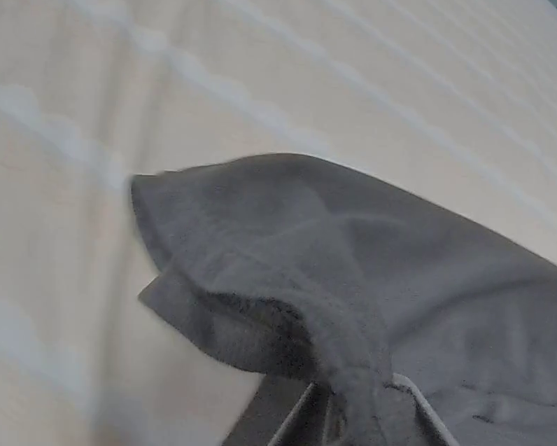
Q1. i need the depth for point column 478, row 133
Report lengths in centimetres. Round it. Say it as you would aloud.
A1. twenty-seven centimetres

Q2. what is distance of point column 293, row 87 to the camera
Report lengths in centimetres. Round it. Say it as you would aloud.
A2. twenty-one centimetres

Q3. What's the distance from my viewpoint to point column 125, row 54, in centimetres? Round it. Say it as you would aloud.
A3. eighteen centimetres

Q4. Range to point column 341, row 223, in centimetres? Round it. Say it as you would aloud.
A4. fourteen centimetres

